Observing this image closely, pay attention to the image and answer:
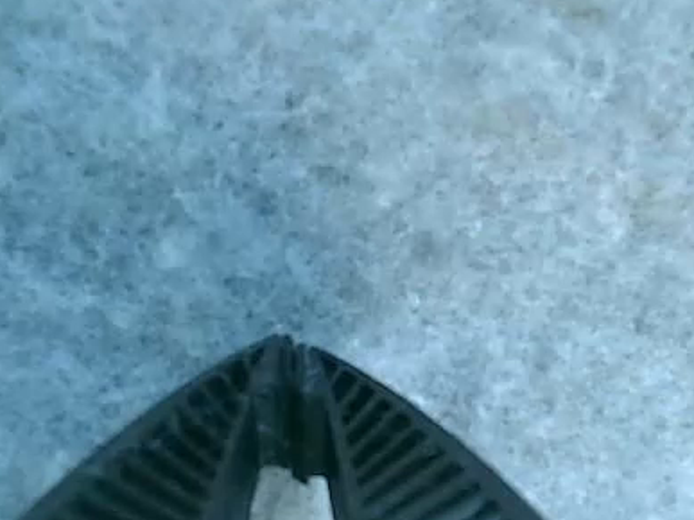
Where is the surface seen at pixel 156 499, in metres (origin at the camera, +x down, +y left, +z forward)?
(0.027, 0.021, 0.093)

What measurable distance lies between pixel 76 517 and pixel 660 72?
0.108m

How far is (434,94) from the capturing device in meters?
0.127

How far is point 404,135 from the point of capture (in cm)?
12.7

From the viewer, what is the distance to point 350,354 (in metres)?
0.128

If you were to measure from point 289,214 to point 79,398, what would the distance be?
42 mm

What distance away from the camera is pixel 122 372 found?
0.124 meters

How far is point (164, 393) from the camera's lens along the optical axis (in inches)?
4.92

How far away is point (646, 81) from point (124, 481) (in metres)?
0.099

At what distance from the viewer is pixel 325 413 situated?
108 mm

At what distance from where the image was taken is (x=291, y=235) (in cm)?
12.6

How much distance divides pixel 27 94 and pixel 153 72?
19 millimetres

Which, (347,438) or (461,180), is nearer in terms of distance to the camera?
(347,438)

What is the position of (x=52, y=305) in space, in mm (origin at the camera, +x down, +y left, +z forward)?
(7, 44, 123)

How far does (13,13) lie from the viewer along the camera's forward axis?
0.120 m

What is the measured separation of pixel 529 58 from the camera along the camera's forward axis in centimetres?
12.9

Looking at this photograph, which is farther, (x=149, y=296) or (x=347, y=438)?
(x=149, y=296)

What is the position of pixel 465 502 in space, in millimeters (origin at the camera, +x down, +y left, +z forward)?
(27, -13, 91)

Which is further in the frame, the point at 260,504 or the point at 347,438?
the point at 260,504

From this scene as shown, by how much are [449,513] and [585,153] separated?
6.7cm
